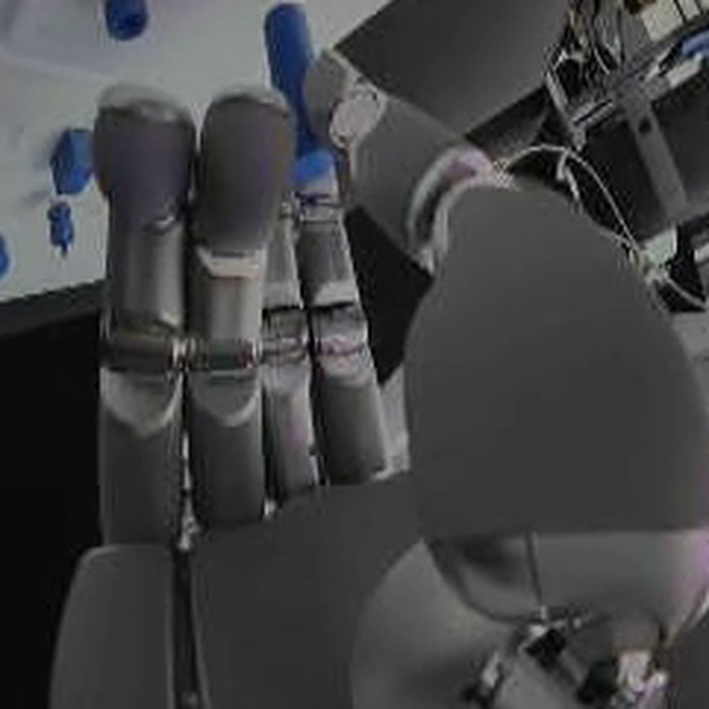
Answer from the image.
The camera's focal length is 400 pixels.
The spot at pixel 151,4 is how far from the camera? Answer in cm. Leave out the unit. 11.0
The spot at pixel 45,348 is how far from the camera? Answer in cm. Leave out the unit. 63.1
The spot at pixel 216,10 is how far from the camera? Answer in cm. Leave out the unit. 13.2
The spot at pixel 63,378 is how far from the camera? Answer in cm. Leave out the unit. 65.3
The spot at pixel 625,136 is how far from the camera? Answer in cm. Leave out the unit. 88.5
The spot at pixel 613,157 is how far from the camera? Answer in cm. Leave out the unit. 92.1
